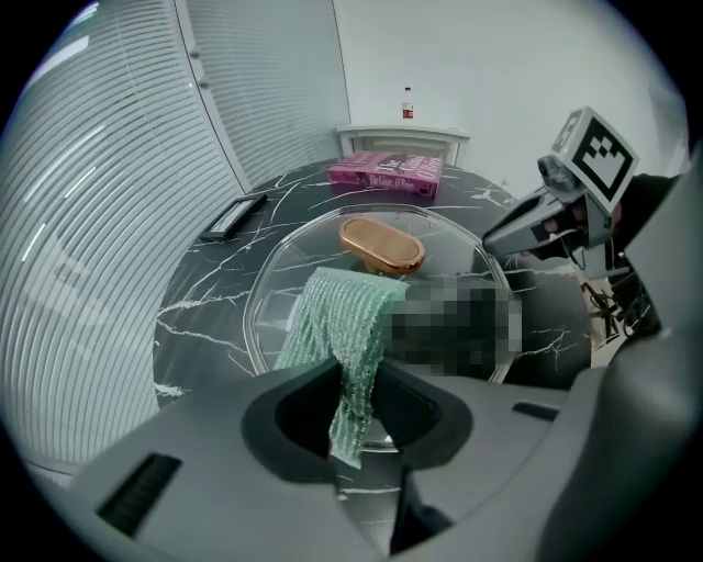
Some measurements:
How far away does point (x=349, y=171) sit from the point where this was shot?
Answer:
320 millimetres
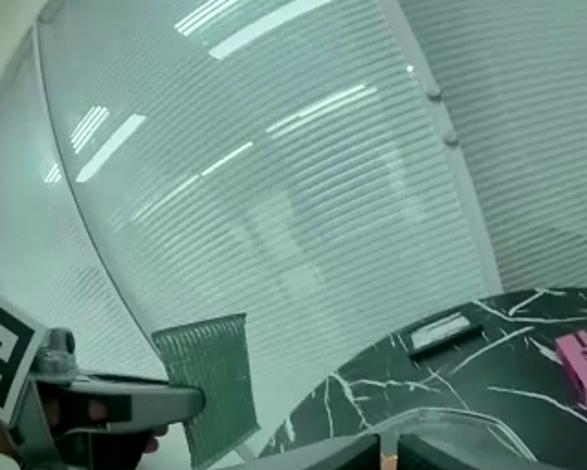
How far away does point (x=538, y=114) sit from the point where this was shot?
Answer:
463 millimetres
